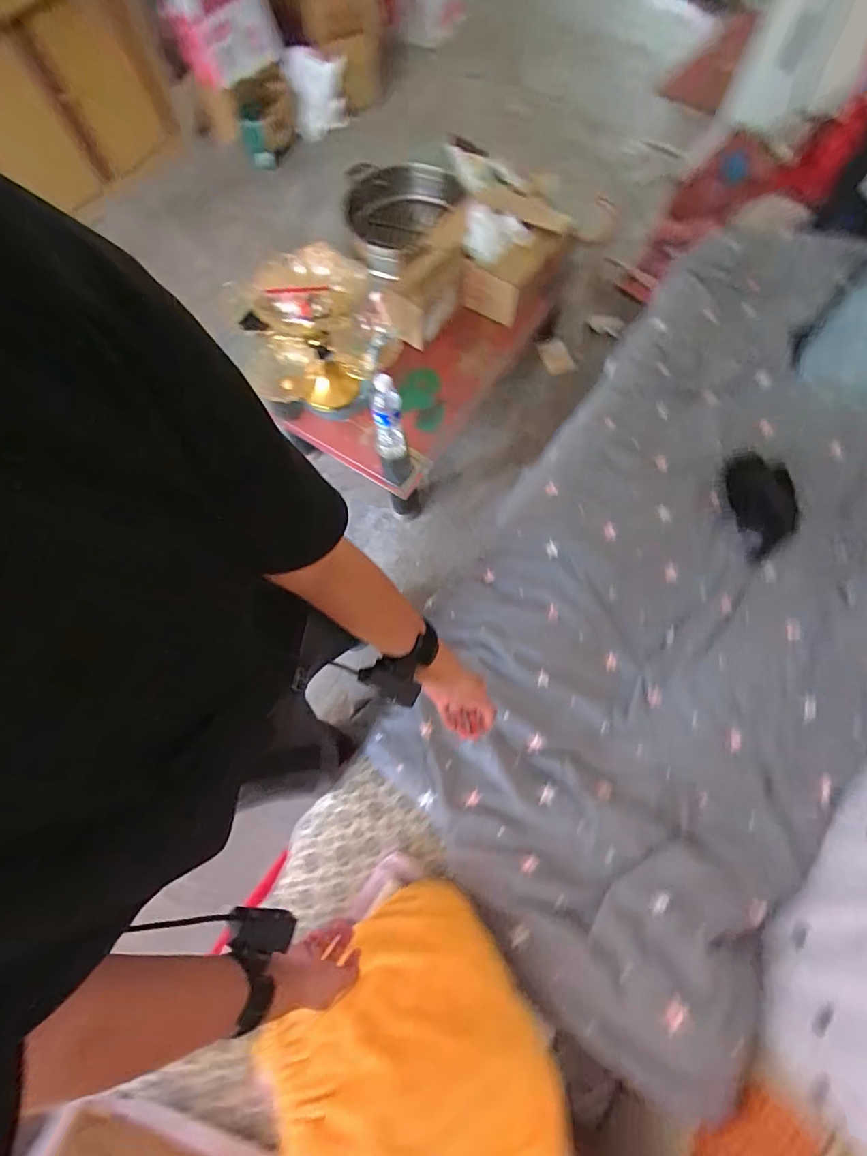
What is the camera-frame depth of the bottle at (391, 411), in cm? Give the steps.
Edge pixels: (382, 372), (393, 461)
True span parallel to the image plane ≈ 20.6 cm
Span in pixels = sqrt((393 - 382)^2 + (461 - 372)^2) = 90 px
Focal length ≈ 460 px
Distance from the camera = focal length * true span / span in pixels = 460 * 20.6 / 90 = 105.3 cm
